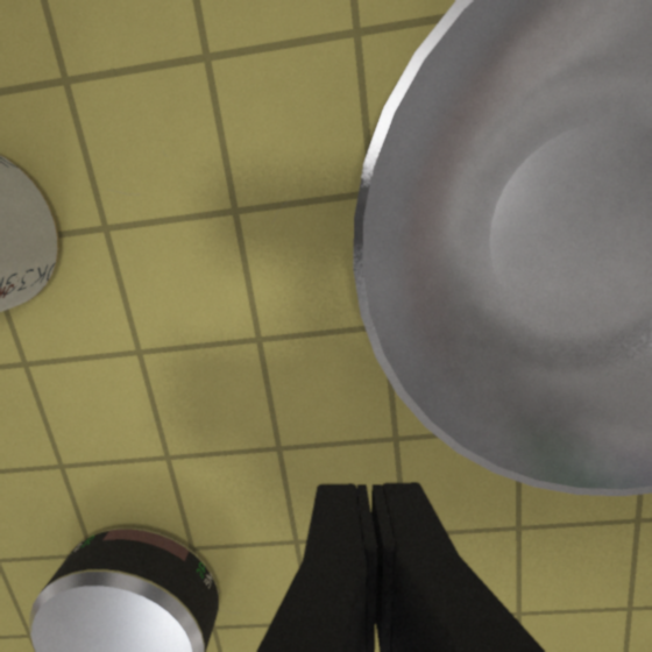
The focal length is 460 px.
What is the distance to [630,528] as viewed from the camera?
0.218m

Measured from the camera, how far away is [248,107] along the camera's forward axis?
0.561ft

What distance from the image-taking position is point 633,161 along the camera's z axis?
0.543ft

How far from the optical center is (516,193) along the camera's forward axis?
0.171 metres

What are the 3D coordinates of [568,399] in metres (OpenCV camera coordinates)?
(0.099, 0.030, 0.185)

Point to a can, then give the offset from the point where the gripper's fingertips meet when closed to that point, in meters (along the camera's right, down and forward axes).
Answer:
(127, 597), offset (-0.096, 0.083, 0.120)

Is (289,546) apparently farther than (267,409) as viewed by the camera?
Yes

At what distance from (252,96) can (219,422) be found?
0.458 feet

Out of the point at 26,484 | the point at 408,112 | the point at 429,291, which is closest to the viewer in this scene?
the point at 408,112

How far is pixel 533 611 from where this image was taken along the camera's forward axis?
237 mm

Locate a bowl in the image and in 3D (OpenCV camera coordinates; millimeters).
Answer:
(519, 240), at (75, -33, 176)

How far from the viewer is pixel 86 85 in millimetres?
172

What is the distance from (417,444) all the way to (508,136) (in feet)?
0.439

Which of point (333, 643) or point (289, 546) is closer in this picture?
point (333, 643)

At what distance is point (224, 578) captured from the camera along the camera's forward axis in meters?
0.242

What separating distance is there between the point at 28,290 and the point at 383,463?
0.556ft

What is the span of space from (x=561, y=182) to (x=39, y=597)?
0.942 feet

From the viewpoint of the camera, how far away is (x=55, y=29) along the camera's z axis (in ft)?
0.546

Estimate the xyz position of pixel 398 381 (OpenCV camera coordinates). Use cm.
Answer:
(2.5, 1.9, 15.8)
